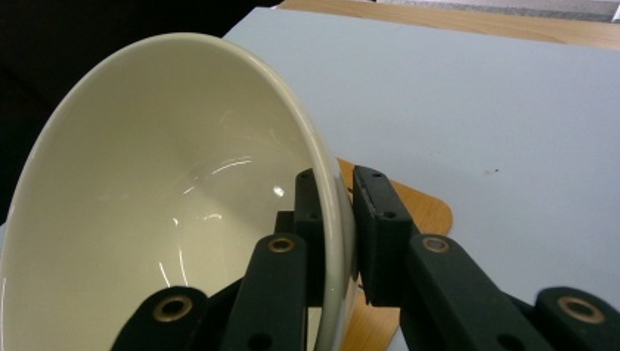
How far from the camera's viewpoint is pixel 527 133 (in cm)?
22.0

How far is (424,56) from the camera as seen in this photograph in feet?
0.965

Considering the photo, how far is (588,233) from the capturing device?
174 millimetres

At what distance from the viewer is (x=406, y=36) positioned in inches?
12.59

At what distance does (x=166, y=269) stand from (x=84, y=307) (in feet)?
0.126

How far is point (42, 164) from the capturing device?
0.427ft

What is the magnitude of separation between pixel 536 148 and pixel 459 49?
0.124 m

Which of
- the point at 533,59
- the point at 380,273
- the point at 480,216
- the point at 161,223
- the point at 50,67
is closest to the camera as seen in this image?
the point at 380,273

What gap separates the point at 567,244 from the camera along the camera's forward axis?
174mm

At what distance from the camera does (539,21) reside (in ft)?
1.010

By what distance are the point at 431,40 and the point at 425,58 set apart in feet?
0.092

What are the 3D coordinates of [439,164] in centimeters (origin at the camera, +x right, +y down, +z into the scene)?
(9.0, -0.8, 22.2)

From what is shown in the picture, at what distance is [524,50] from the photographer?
0.268 m

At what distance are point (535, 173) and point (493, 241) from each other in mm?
57

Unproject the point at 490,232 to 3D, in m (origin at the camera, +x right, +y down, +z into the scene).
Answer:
(0.106, 0.033, 0.187)

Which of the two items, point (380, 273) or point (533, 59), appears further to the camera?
point (533, 59)

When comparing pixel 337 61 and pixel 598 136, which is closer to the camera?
pixel 598 136

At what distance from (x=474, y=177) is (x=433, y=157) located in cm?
3.1

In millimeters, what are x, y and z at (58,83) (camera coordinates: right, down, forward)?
(-694, -254, 876)

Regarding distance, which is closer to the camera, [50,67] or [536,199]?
[536,199]

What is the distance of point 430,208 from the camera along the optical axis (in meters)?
0.199

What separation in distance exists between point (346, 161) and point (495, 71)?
14.7 centimetres

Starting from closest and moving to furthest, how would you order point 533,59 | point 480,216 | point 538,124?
point 480,216, point 538,124, point 533,59
